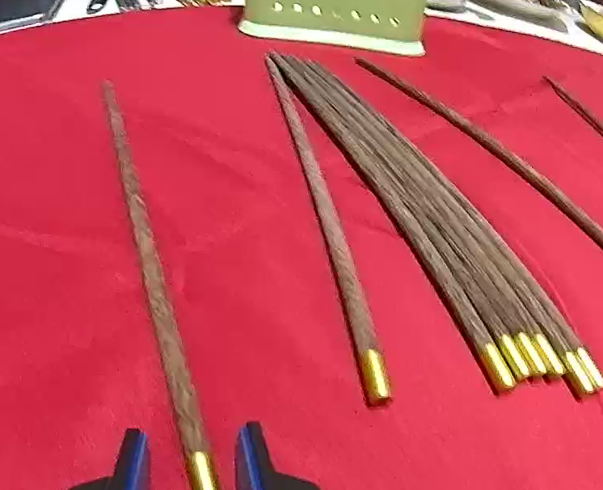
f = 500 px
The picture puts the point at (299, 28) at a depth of 351 millimeters.
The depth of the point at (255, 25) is 352 millimeters.
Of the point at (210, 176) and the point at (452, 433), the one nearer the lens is the point at (452, 433).
